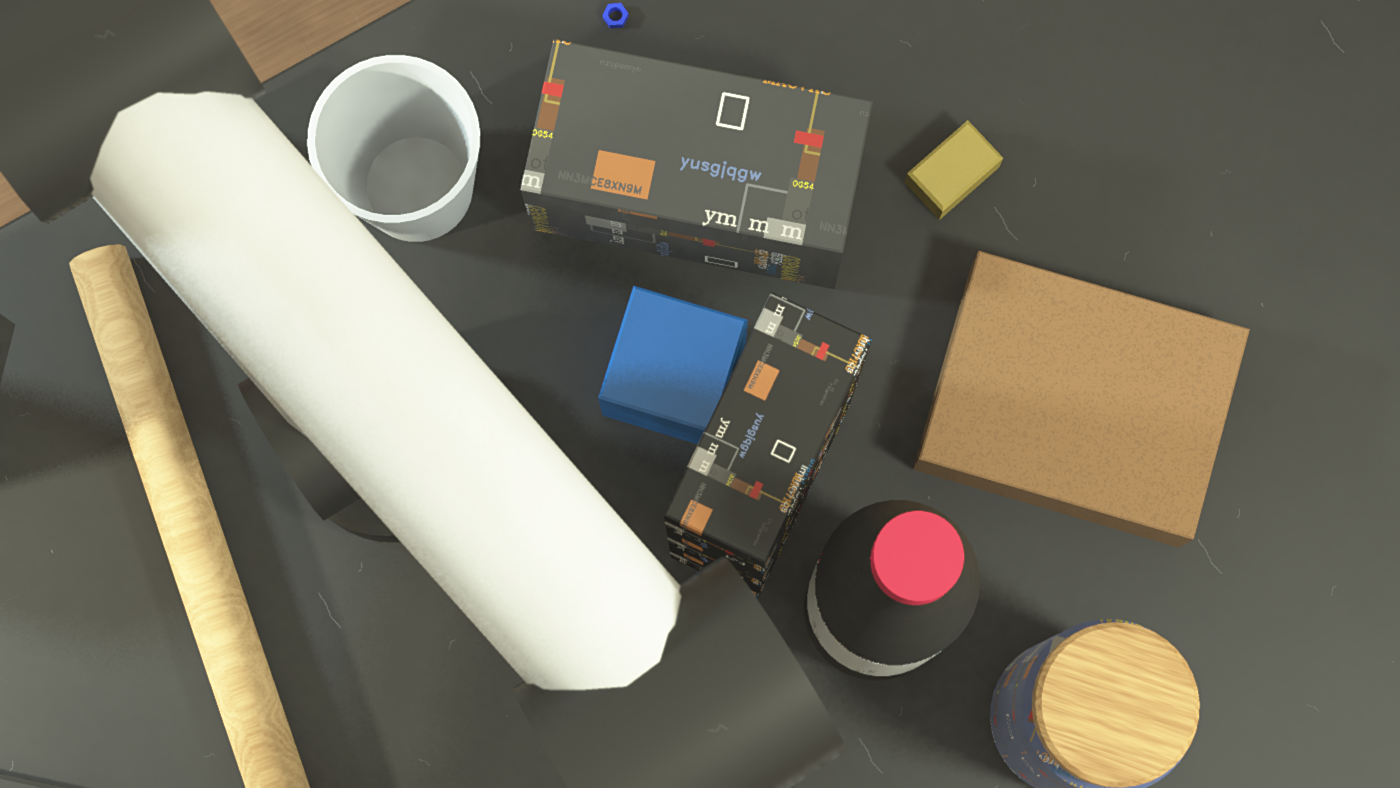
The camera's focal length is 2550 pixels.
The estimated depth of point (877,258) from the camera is 43.3 in.
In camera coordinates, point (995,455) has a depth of 41.4 in.
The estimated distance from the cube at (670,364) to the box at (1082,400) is 6.7 in.
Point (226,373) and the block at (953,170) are 12.7 in apart.
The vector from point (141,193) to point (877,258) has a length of 19.7 in.
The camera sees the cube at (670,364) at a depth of 41.1 in.
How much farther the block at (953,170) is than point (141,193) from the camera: 17.2 in.
